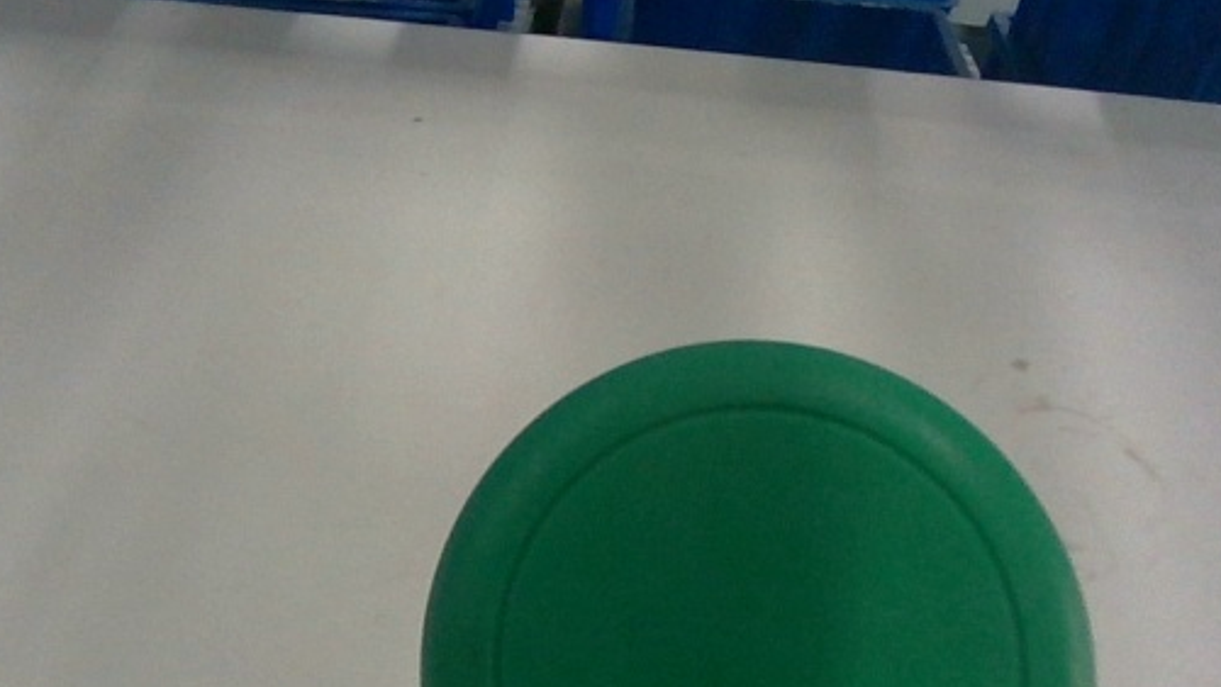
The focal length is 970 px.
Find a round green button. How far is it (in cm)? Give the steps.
Position in the image: (761, 661)
Endpoints: (425, 680), (1090, 680)
Span in pixels = 1090 − 425 = 665 px
True span ≈ 4.3 cm
Distance = focal length × true span / span in pixels = 970 × 4.3 / 665 = 6.3 cm
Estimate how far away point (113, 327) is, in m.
0.336
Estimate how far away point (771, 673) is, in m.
0.061
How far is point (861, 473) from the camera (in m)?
0.063
